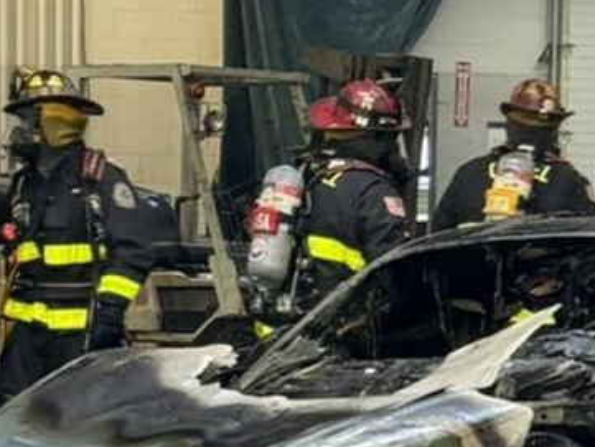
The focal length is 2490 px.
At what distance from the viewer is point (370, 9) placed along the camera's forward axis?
64.8 ft

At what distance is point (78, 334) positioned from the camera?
10397 mm

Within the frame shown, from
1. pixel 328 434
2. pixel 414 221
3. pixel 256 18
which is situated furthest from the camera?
pixel 256 18

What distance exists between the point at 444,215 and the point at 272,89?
7.09 metres

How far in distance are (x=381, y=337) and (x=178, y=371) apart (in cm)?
80

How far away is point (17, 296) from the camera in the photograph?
10.5 m

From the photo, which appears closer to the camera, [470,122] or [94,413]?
[94,413]

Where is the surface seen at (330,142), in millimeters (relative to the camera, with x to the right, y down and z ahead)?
(137, -333, 10278)

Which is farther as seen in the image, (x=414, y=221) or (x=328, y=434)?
(x=414, y=221)

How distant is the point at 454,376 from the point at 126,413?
3.05ft

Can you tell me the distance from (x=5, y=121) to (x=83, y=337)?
10261 mm

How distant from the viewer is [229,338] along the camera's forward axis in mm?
9769

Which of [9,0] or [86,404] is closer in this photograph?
[86,404]

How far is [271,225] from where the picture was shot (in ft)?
33.4

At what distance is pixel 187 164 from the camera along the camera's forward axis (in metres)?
16.4

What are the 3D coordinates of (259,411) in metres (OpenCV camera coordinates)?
(-0.10, 0.52, 6.89)

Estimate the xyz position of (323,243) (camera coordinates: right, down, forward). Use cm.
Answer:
(11, 8, 1010)

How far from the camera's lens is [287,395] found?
725cm

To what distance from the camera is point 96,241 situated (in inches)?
410

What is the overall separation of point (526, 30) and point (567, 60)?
411 millimetres

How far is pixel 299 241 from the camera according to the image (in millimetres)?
10187

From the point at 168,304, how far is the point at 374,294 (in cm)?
715

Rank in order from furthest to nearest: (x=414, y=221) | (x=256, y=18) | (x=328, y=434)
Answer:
1. (x=256, y=18)
2. (x=414, y=221)
3. (x=328, y=434)
